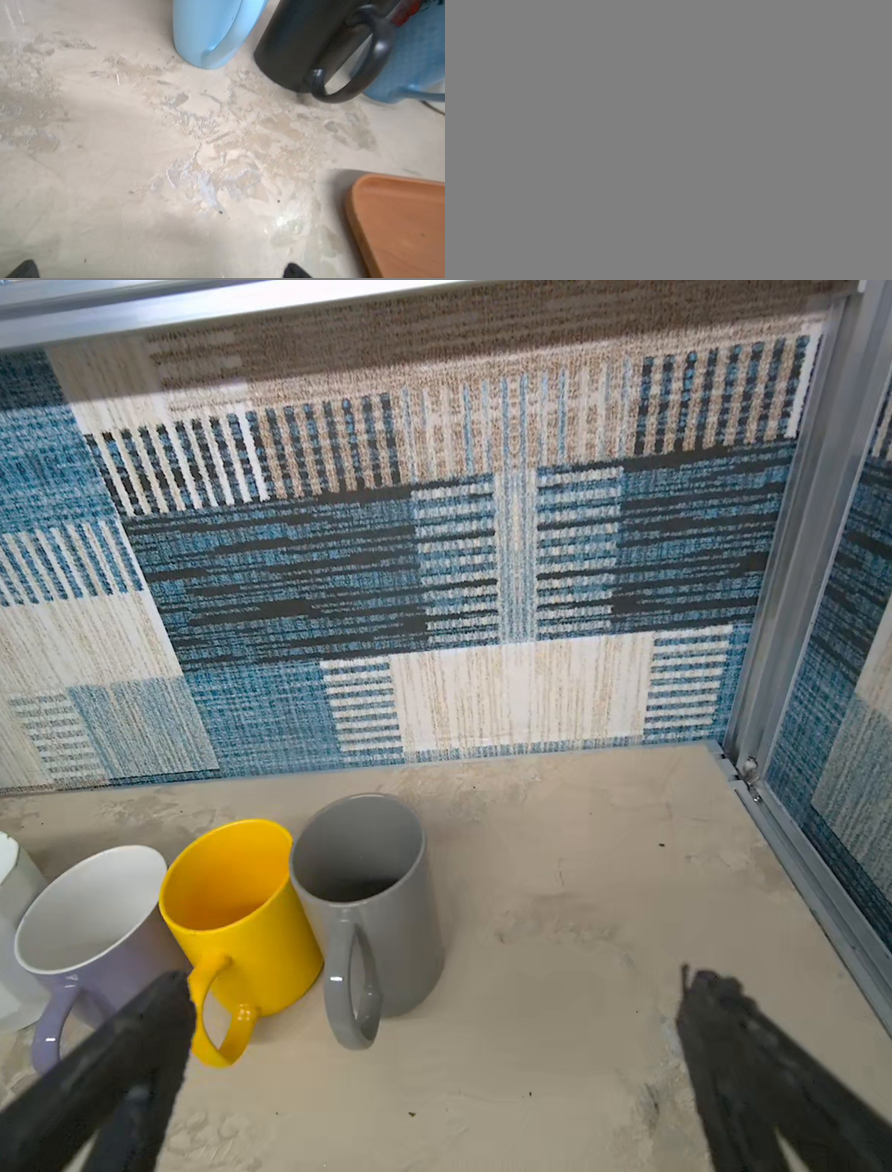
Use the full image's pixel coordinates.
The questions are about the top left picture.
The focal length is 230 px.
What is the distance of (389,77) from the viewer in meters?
0.27

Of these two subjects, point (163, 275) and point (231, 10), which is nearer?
point (163, 275)

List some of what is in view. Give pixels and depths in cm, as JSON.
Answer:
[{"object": "light blue mug", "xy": [211, 2], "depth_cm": 17.8}]

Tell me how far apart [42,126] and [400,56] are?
0.31 m

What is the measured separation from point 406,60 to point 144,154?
25.1 centimetres

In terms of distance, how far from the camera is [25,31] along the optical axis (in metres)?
0.18

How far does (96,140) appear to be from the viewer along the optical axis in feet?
0.47

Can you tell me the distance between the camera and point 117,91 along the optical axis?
17.6cm

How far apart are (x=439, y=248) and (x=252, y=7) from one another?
194 millimetres

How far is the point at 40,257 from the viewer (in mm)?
98

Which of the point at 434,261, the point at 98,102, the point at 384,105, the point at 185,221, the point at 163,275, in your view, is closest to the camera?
the point at 163,275

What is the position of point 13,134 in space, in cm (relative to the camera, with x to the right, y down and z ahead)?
(-13.4, -0.3, 12.4)

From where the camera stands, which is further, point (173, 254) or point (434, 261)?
point (434, 261)

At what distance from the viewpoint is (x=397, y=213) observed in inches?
7.87

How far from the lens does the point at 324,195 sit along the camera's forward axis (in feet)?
0.62

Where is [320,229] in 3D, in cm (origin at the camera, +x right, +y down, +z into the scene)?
(6.1, 5.6, 17.2)

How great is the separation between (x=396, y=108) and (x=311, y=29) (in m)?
0.15

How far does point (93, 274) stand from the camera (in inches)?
4.08
